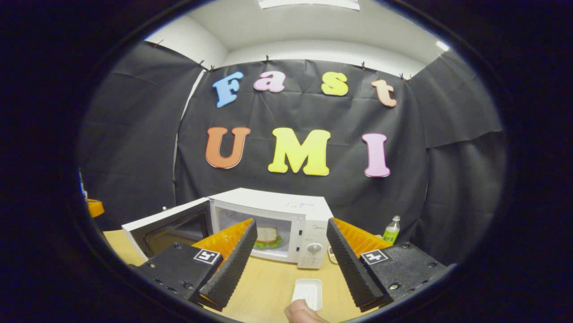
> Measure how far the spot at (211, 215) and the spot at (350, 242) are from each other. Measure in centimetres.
Estimated: 49.3 centimetres.
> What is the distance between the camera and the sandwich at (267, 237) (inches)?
Approximately 18.8 inches.
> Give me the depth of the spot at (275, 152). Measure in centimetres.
Roughly 85.3 centimetres from the viewpoint.
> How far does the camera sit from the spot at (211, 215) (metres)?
The camera is 0.436 metres from the spot at (211, 215).
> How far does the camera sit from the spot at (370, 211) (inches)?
About 28.2 inches.
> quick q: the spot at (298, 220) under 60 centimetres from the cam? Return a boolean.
True
